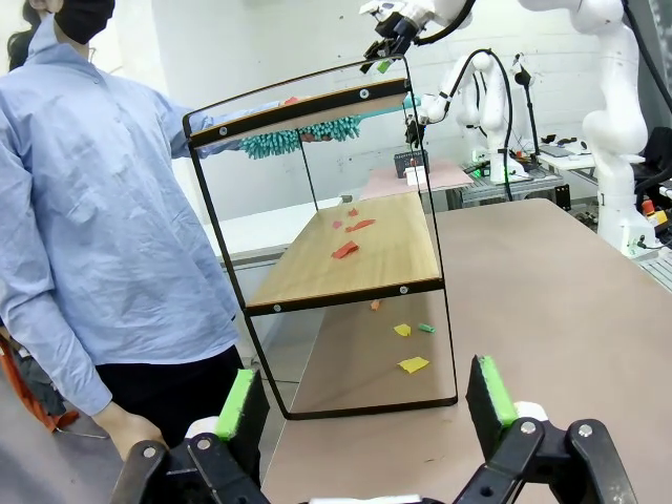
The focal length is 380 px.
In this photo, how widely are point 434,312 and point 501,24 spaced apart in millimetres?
3572

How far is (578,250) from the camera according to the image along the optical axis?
66.7 cm

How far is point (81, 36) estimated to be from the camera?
0.453 m

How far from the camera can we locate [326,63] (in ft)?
10.635

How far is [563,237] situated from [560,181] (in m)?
1.320

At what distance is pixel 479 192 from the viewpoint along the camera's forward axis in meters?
1.940

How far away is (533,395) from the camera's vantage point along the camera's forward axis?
1.217ft

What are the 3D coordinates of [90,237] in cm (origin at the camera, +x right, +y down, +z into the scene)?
(-35.6, -2.9, 47.1)

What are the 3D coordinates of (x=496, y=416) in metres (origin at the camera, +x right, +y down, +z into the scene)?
(0.046, 0.046, 0.097)

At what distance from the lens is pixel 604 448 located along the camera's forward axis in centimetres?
7.1

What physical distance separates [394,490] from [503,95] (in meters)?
1.949

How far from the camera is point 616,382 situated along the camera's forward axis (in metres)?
0.338

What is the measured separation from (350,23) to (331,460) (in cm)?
361.7

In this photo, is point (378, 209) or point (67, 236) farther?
point (378, 209)

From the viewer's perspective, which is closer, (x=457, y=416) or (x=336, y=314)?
(x=457, y=416)

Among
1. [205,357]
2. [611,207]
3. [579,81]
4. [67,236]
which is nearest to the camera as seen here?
[67,236]

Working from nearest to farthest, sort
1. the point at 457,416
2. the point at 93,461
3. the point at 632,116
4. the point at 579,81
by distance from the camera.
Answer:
1. the point at 457,416
2. the point at 632,116
3. the point at 93,461
4. the point at 579,81

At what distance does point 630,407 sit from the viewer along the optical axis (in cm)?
29.7

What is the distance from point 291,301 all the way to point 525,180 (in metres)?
1.866

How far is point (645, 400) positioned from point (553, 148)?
246.4cm

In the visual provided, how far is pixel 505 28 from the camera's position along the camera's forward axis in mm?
2923

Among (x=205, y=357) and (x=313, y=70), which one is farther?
(x=313, y=70)

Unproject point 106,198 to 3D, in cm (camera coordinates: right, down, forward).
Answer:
(-33.8, -8.7, 48.3)
